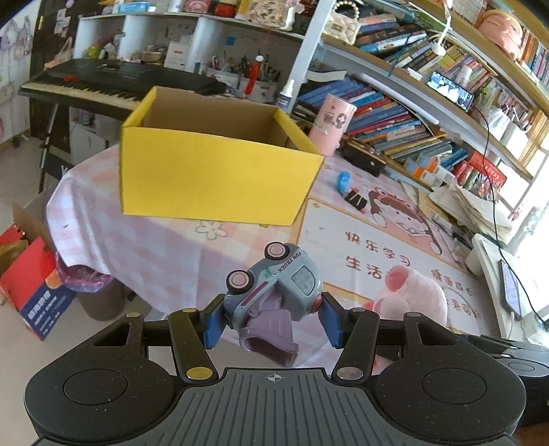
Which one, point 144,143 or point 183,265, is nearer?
point 144,143

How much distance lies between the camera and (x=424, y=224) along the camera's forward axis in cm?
58.3

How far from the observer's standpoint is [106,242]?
0.358 metres

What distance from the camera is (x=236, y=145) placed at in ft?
0.854

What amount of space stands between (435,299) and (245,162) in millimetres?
237

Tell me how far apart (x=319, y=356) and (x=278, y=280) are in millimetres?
283

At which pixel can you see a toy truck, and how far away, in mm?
(275, 285), 127 mm

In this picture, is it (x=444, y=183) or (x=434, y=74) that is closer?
(x=434, y=74)

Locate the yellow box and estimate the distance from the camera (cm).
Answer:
[213, 178], 28.3 cm

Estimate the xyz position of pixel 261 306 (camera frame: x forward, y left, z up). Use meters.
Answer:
(0.123, 0.007, -0.034)

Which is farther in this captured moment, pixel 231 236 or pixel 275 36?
pixel 275 36

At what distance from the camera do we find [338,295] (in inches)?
12.09

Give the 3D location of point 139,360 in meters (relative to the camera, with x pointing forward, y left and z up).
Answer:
(0.060, 0.039, -0.036)

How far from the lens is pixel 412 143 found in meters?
0.750

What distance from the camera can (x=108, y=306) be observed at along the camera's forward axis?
0.760m

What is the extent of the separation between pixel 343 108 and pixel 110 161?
1.778 ft

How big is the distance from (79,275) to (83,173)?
18.37 inches

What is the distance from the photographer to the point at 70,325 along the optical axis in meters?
0.735

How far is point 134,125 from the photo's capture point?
9.65 inches
